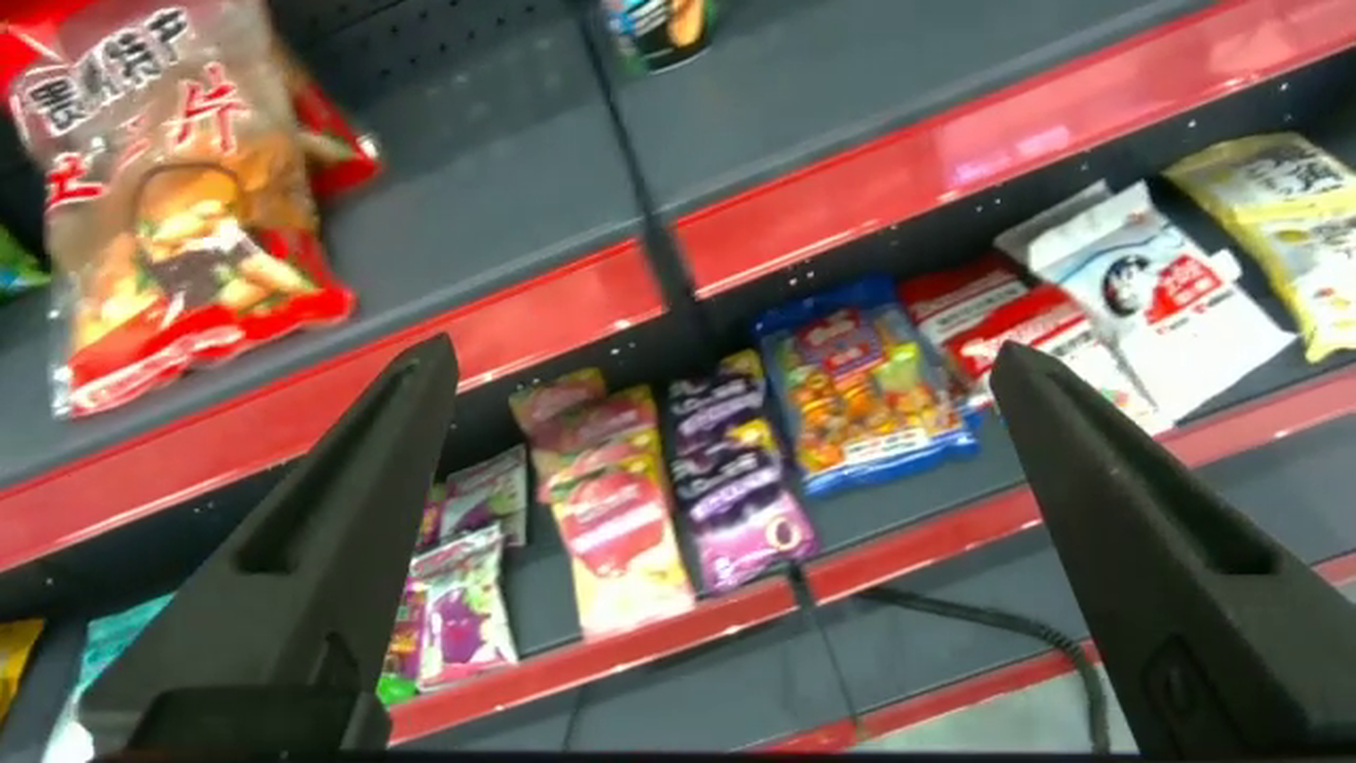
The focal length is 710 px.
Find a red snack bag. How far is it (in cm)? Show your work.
Pixel: (149, 94)
Opposite edges: (47, 221), (300, 143)
Size in the image = sqrt((300 - 47)**2 + (221 - 143)**2) = 265 px
Physical size ~ 14.5 cm
Distance = focal length * physical size / size in the image = 710 * 14.5 / 265 = 38.8 cm
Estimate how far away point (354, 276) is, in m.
0.394
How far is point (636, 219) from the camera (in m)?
0.345
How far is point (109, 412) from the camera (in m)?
0.387
